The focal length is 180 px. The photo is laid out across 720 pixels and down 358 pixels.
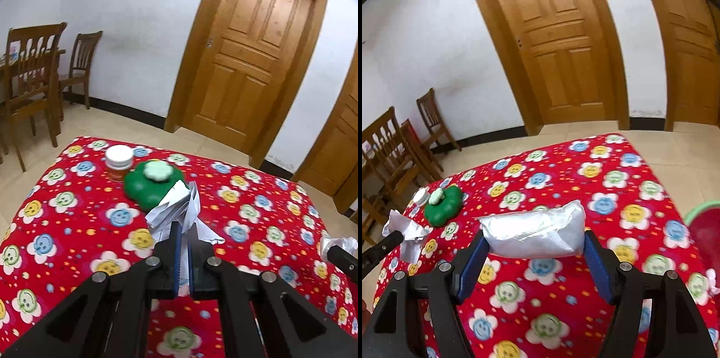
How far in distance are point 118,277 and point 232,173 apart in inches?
12.20

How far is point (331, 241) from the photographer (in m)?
0.122

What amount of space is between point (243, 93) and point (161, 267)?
166.8 cm

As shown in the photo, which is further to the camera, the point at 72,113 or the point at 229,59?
the point at 72,113

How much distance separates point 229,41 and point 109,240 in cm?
169.9

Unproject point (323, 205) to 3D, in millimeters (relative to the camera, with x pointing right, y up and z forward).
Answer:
(1558, -276, 1412)

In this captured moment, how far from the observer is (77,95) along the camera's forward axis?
1.686 meters

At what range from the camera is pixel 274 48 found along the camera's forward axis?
1.033m

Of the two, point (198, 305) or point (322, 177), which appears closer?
point (198, 305)

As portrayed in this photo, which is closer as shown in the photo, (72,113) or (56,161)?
(56,161)

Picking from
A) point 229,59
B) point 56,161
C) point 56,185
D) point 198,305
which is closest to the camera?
point 198,305

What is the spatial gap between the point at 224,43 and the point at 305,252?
1.659 metres

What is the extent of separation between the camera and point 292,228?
260mm

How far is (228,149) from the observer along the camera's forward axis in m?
1.685

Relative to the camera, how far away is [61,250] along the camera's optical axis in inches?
5.96

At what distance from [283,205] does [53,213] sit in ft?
1.305

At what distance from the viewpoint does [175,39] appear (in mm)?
1125

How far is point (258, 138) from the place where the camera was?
1524mm

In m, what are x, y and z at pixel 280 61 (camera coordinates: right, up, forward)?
(0.873, 1.038, 1.081)

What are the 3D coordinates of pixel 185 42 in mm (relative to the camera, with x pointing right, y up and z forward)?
(43, 1119, 1114)

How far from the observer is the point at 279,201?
1.028ft

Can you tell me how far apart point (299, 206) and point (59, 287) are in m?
0.439

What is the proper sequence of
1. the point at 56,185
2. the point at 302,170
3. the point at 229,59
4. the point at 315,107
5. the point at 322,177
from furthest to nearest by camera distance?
the point at 322,177 > the point at 302,170 > the point at 229,59 > the point at 315,107 > the point at 56,185
